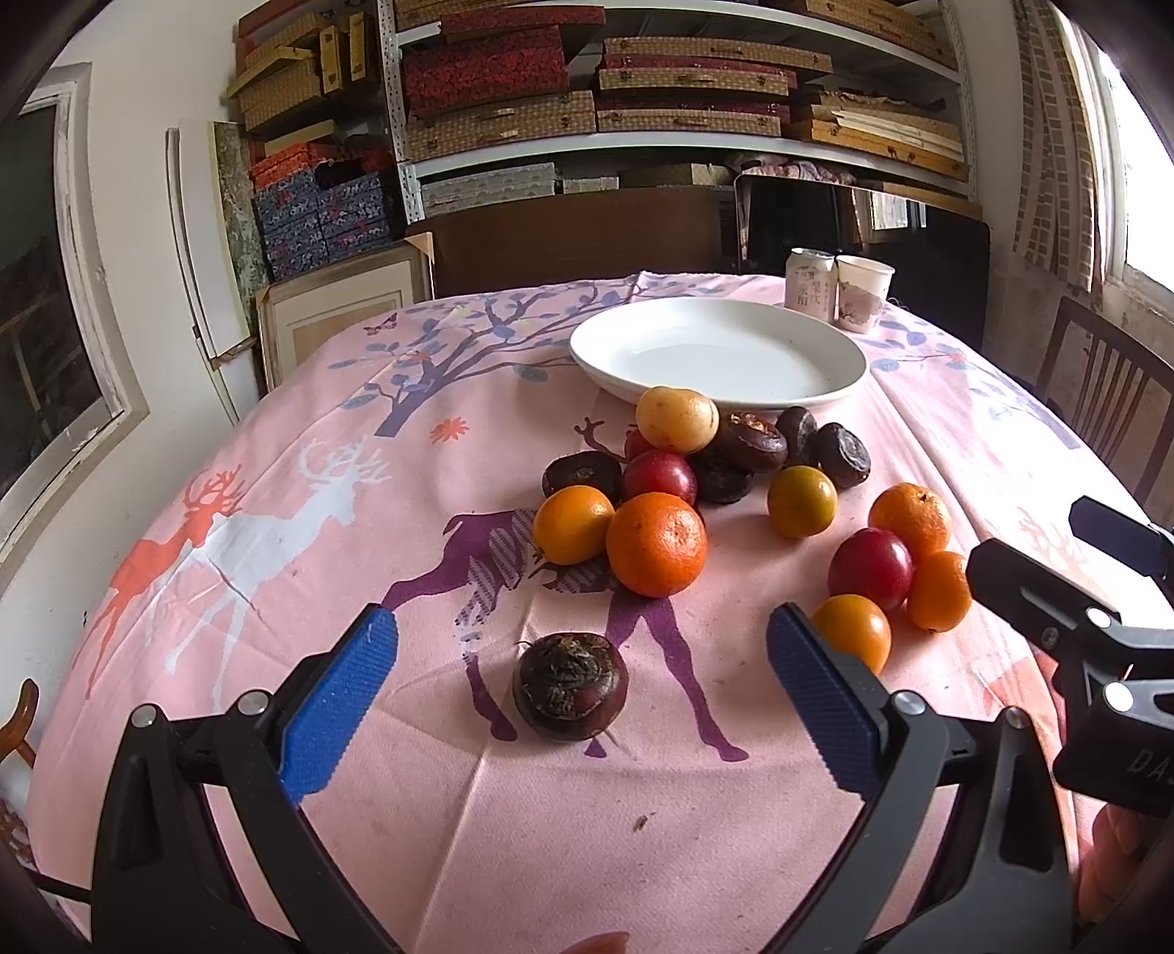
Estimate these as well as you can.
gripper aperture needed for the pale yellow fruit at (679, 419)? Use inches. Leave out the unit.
1.7
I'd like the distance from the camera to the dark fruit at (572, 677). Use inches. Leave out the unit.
5.7
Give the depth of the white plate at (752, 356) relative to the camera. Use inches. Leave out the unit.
15.4
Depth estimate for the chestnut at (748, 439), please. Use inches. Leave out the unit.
8.8
